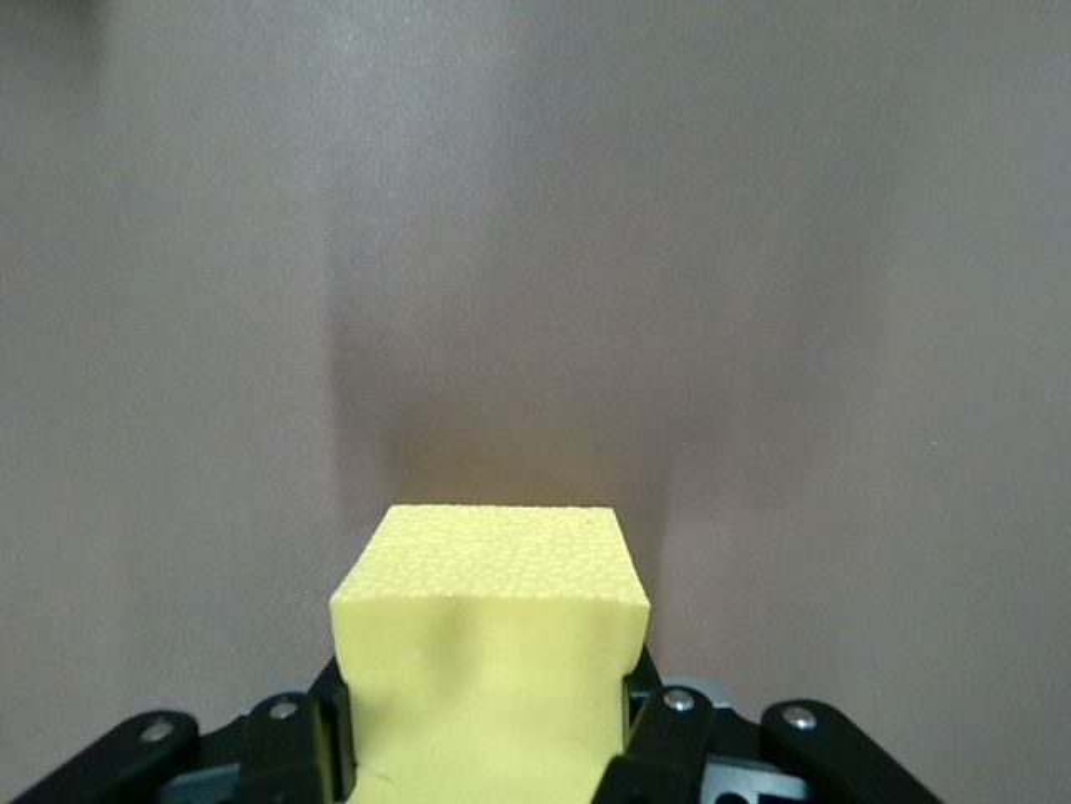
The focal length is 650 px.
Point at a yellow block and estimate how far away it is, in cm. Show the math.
Pixel: (489, 623)
Opposite edges: (337, 654), (638, 654)
Apparent span = 638 - 337 = 301 px
Real span ~ 5.4 cm
Distance = focal length * real span / apparent span = 650 * 5.4 / 301 = 11.7 cm
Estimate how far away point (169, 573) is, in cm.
17.5
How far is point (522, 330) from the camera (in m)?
0.171
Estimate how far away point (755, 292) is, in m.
0.171
